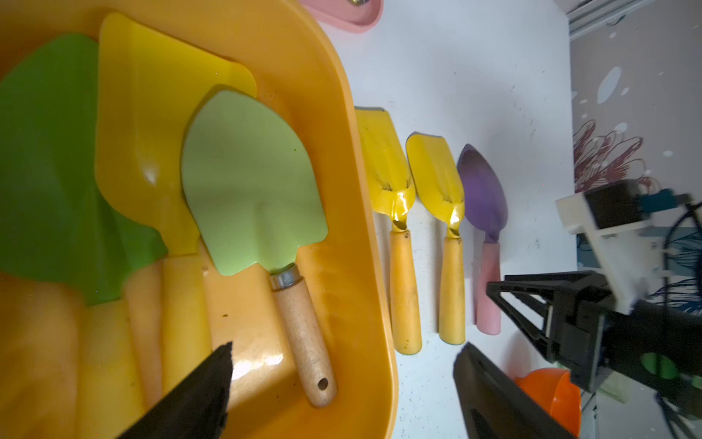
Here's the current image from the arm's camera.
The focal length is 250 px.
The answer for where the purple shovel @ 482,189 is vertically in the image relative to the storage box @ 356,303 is up.
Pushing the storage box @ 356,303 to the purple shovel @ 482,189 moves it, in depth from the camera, farther
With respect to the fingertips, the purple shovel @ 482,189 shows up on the right side of the frame.
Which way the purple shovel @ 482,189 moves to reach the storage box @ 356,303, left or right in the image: left.
